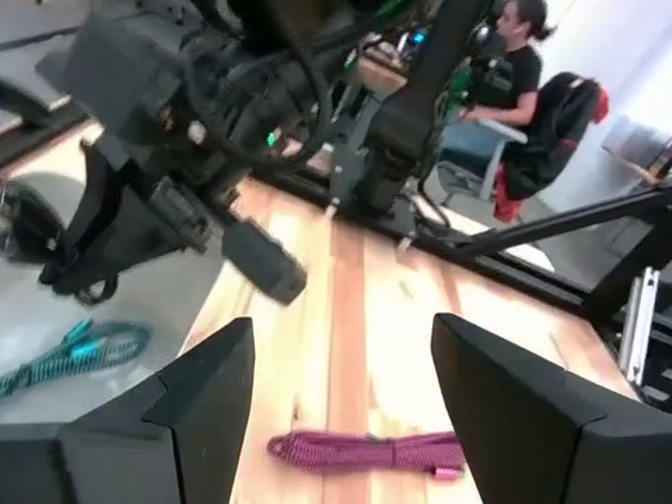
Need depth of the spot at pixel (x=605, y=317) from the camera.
66.1cm or so.
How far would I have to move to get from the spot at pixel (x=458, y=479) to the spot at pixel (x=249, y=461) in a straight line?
They're about 15.9cm apart.
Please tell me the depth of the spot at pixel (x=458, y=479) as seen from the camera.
33.5cm or so.
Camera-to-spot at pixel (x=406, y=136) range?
52.8cm or so.
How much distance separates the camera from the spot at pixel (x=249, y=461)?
It's roughly 27.3cm from the lens.
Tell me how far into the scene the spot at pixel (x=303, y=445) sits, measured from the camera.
It's about 28.6cm away.
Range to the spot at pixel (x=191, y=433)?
Somewhere near 6.0cm.
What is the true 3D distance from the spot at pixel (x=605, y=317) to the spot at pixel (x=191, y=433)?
Around 72.3cm, point to point.
